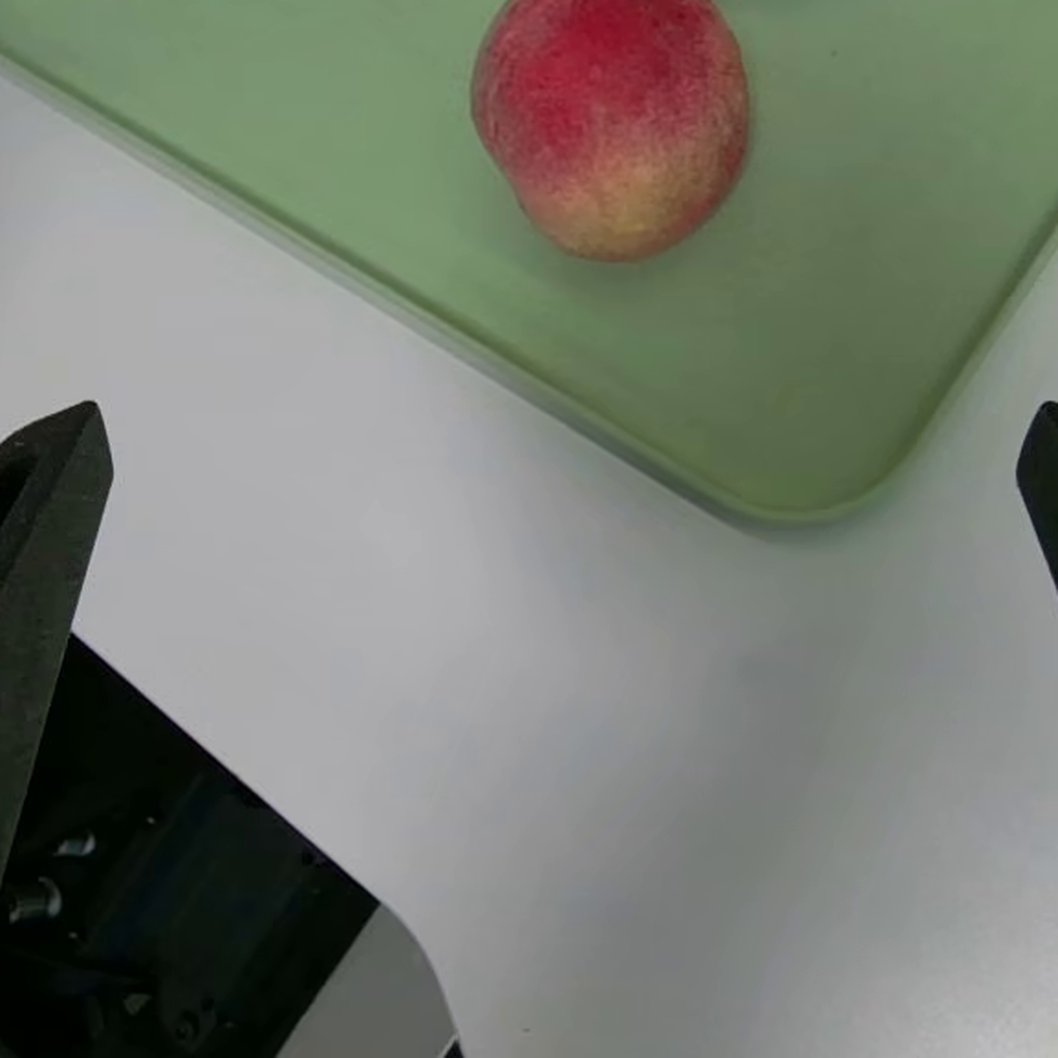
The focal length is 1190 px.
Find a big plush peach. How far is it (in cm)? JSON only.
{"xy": [606, 72], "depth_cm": 27.9}
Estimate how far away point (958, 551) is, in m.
0.298
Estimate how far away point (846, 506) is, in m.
0.307
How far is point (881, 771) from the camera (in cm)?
29.4
